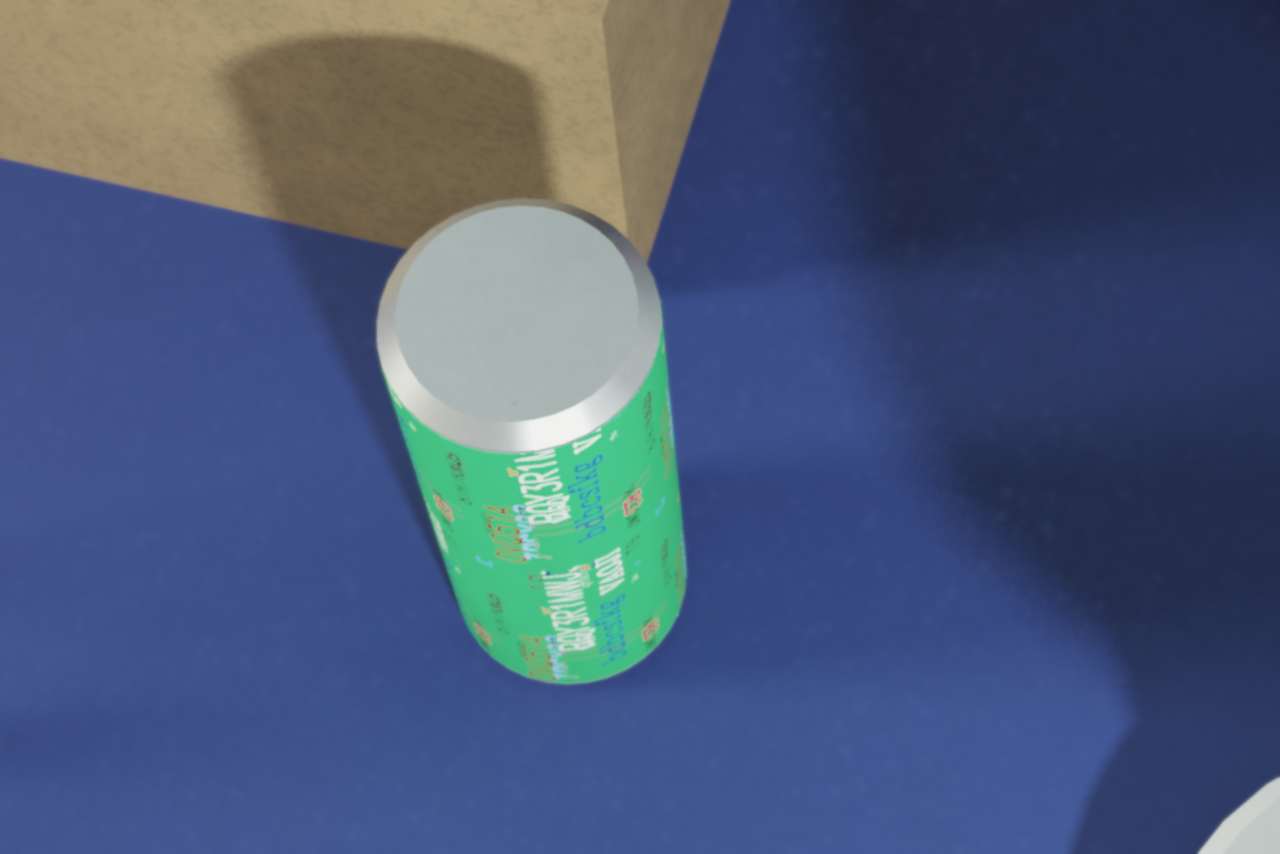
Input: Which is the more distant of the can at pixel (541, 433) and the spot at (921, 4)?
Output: the spot at (921, 4)
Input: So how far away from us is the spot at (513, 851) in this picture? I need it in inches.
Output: around 22.1 in
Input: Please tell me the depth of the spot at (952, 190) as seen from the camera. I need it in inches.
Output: around 24.7 in
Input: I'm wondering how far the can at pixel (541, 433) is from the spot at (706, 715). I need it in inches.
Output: around 5.3 in
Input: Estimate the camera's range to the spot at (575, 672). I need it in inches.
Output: around 22.3 in
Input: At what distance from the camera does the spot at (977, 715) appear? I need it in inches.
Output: around 22.4 in
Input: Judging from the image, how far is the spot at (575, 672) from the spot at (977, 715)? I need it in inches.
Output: around 3.6 in
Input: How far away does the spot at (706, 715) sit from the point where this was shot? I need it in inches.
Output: around 22.5 in
